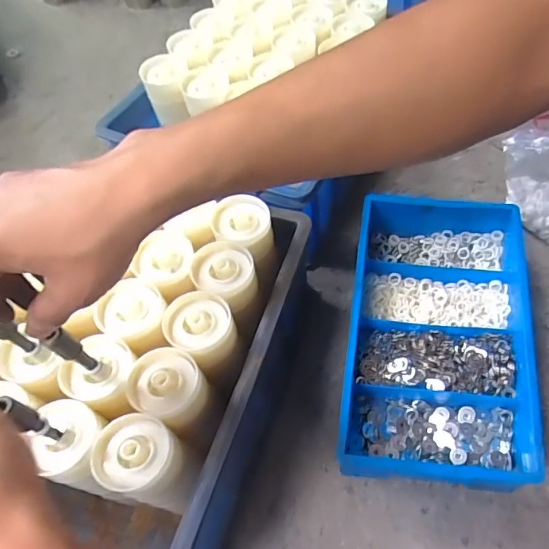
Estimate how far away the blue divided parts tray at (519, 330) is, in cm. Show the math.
Endpoints: (436, 198), (436, 481)
Real span ≈ 34.0 cm
Span in pixels = 481 − 198 = 283 px
Focal length ≈ 450 px
Distance = focal length × real span / span in pixels = 450 × 34.0 / 283 = 54.1 cm
